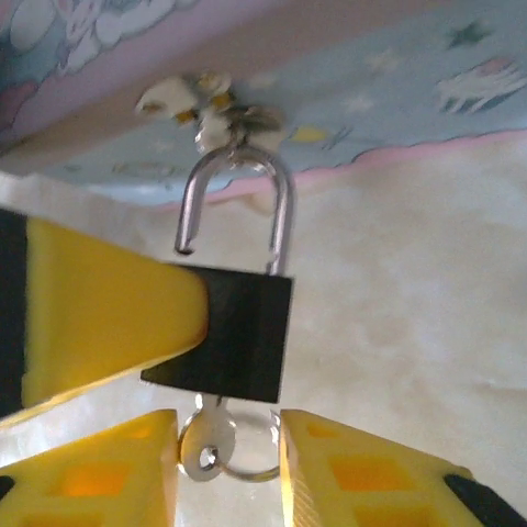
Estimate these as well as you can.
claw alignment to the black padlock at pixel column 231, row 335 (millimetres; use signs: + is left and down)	0, -16
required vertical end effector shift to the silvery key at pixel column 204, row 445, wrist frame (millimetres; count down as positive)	7
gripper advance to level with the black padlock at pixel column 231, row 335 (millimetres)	13
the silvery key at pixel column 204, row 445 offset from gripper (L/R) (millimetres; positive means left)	6
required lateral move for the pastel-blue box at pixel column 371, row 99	right
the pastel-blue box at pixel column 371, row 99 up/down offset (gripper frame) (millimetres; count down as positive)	-65
